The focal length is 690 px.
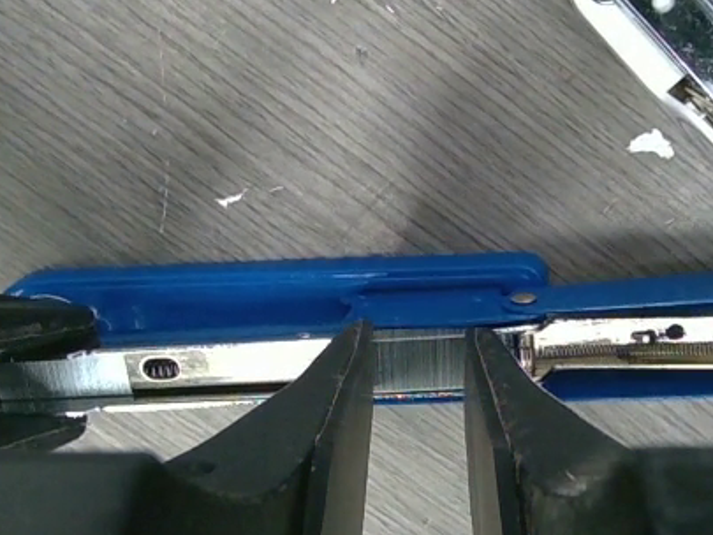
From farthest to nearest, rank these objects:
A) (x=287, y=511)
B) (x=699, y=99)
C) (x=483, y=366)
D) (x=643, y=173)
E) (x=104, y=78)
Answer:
(x=104, y=78), (x=643, y=173), (x=699, y=99), (x=483, y=366), (x=287, y=511)

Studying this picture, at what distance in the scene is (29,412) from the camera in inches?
6.96

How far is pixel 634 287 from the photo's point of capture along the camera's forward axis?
15.5 cm

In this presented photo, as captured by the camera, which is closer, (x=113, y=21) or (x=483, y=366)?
(x=483, y=366)

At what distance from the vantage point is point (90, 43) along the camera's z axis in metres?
0.18

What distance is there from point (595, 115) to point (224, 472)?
4.93 inches

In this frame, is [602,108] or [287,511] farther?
[602,108]

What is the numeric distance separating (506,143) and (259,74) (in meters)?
0.06

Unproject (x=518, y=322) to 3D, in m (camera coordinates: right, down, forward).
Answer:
(0.036, 0.012, 0.153)

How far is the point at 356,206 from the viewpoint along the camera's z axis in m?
0.18

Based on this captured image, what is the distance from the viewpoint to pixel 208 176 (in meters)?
0.18

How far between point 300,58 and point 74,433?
10.8 cm

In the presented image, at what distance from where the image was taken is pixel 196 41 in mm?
173

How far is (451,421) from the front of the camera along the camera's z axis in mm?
190

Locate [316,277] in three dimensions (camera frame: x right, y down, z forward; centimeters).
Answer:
(-1.0, 0.2, 17.6)

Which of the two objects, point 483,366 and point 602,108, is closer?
point 483,366

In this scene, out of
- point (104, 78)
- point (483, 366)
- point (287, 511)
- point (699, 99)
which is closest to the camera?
point (287, 511)

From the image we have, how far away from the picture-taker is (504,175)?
0.17 metres

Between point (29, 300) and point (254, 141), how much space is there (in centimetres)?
6.4

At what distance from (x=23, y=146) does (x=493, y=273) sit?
0.13 meters

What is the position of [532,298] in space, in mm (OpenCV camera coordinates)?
(41, 7, 159)

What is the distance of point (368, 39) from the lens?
0.541 ft

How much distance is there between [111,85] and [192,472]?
135 millimetres
